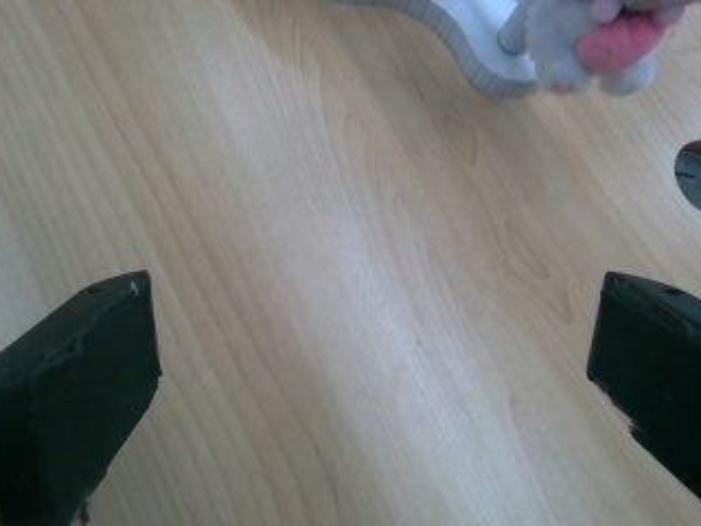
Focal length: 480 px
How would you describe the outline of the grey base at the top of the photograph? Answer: Curved and wavy
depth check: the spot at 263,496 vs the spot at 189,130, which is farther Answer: the spot at 189,130
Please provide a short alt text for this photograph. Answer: Two dark gripper fingers extend over a wood-grain surface, with a pink and grey plush item partly visible at the top right.
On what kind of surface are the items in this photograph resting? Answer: A light wood-grain tabletop
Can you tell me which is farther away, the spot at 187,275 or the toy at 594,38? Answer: the spot at 187,275
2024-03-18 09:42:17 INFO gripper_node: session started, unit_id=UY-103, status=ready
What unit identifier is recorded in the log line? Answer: UY-103
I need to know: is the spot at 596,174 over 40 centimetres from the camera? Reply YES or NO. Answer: NO
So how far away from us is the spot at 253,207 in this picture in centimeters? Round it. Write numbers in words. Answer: twenty-four centimetres
